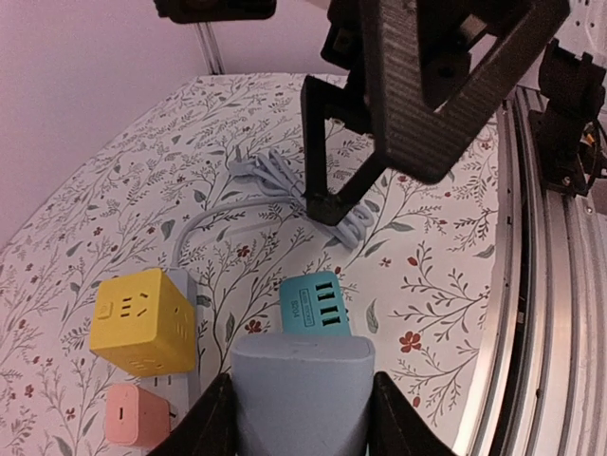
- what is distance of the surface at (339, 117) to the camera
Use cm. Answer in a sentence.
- The z-distance from the camera to the surface at (339, 117) is 16.4 centimetres.
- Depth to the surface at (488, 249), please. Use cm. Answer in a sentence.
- The depth of the surface at (488, 249) is 27.9 centimetres.
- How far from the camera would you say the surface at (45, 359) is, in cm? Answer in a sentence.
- Along the camera's viewing axis, the surface at (45, 359) is 26.4 centimetres out.
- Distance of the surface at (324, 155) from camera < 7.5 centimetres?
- no
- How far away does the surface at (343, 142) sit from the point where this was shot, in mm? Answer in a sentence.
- Looking through the camera, the surface at (343, 142) is about 432 millimetres away.
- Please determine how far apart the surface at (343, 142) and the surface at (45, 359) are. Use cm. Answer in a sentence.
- The distance separating the surface at (343, 142) and the surface at (45, 359) is roughly 46.5 centimetres.
